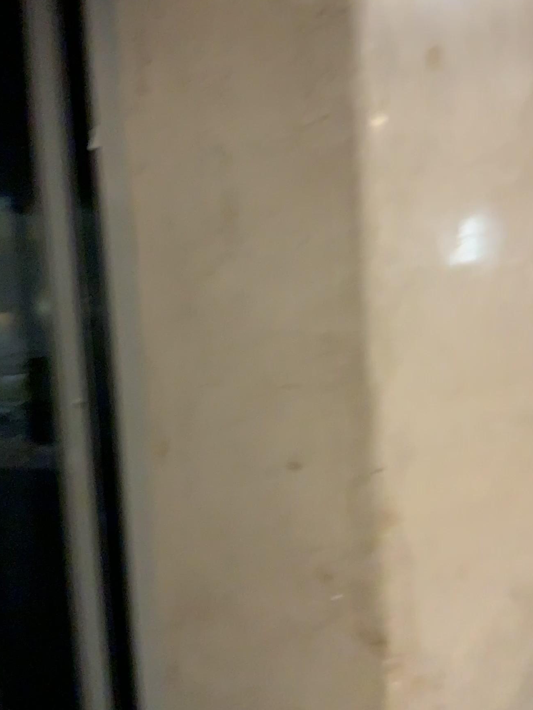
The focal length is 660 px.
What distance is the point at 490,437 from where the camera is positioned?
1.65 meters

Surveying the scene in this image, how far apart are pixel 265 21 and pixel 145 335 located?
0.73 meters

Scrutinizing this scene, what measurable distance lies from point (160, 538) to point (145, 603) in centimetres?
18

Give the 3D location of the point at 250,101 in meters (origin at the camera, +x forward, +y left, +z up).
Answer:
(1.37, 0.03, 0.53)

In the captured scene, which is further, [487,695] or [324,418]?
[487,695]

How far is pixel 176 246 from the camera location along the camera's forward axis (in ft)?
4.97

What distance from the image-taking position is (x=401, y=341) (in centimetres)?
135

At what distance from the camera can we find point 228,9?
54.4 inches

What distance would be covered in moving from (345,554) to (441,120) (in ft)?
3.12

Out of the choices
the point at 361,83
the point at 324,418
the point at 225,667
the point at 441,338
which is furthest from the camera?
the point at 225,667

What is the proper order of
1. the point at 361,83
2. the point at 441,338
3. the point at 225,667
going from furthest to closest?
1. the point at 225,667
2. the point at 441,338
3. the point at 361,83

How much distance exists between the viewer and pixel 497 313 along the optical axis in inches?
65.2

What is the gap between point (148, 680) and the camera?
168 centimetres

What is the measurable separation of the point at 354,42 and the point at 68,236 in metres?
0.78

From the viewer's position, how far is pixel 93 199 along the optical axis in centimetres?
158

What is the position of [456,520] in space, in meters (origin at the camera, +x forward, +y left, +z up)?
(1.53, -0.44, -0.38)

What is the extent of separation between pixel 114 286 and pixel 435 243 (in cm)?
74

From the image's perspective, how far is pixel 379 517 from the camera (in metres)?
1.32

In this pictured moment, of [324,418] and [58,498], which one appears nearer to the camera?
[324,418]

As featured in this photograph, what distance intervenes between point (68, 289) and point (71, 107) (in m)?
0.43

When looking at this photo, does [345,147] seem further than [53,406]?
No

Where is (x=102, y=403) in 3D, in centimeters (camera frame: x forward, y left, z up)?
(164, 41, -12)

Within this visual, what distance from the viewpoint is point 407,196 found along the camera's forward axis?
1353 millimetres
